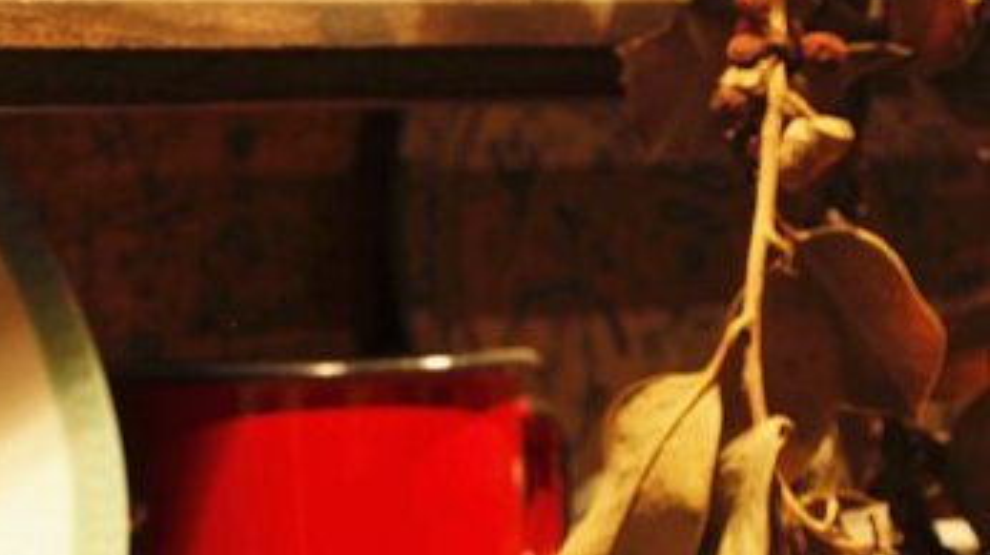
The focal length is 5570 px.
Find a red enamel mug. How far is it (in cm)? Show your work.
Pixel: (336, 513)
Endpoints: (138, 539), (565, 484)
Size in pixels = √((565 - 138)² + (539 - 484)²) = 431 px
Real size ≈ 13.2 cm
Depth = focal length × real size / size in pixels = 5570 × 13.2 / 431 = 170.6 cm
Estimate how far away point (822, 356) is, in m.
1.502
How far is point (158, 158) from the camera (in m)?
1.902
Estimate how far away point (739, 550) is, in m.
1.450
